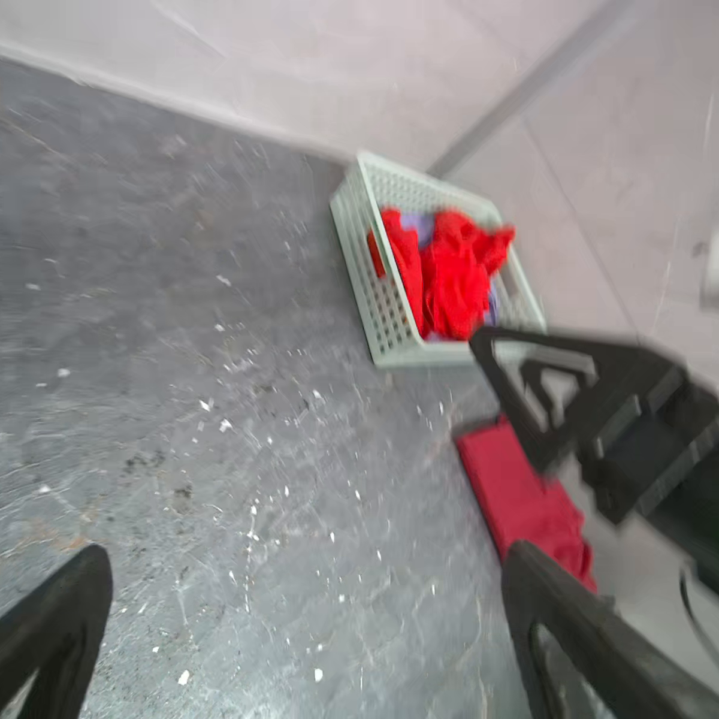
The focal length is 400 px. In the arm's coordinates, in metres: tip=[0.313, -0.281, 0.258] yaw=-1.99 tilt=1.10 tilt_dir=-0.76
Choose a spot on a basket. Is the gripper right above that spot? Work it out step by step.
Basket: pixel (387, 333)
Spot straight below the gripper: (105, 596)
Offset right in the picture ≈ 0.253 m
Offset up in the picture ≈ 0.257 m
Picture right, in the arm's axes = (cos(yaw), sin(yaw)) = (cos(-1.99), sin(-1.99)) = (-0.407, -0.913)
Picture up, in the arm's axes = (-sin(yaw), cos(yaw)) = (0.913, -0.407)
Move = offset right × picture right + offset up × picture up = 0.253 × (-0.407, -0.913) + 0.257 × (0.913, -0.407) = (0.132, -0.336) m
Goal = tip + move = (0.313, -0.281) + (0.132, -0.336) = (0.445, -0.617) m
Distance to move = √(0.132² + (-0.336)²) = 0.361 m
Lined up (within 0.02 m)? 0.361 ≥ 0.02, so no
